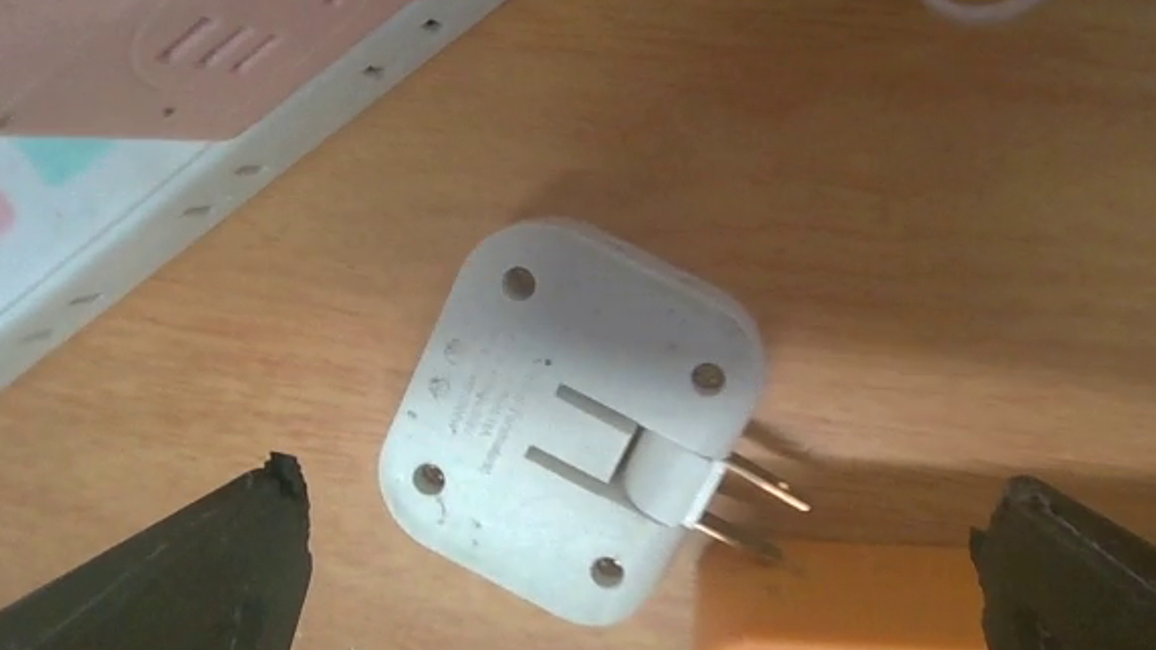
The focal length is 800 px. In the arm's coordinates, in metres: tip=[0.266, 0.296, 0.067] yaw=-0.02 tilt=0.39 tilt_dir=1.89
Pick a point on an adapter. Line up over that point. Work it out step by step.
Adapter: at (586, 390)
Spot straight below the gripper: (677, 417)
Offset right in the picture ~ -0.015 m
Offset up in the picture ~ 0.005 m
Picture right, in the arm's axes = (cos(yaw), sin(yaw)) = (cos(-0.02), sin(-0.02)) = (1.000, -0.020)
Picture up, in the arm's axes = (-sin(yaw), cos(yaw)) = (0.020, 1.000)
Move = offset right * picture right + offset up * picture up = -0.015 * (1.000, -0.020) + 0.005 * (0.020, 1.000) = (-0.015, 0.005) m
Target = tip + move = (0.266, 0.296) + (-0.015, 0.005) = (0.251, 0.301) m
Distance to move = sqrt((-0.015)**2 + 0.005**2) = 0.016 m
Lined up to begin with (within 0.02 m)? 0.016 < 0.02, so yes
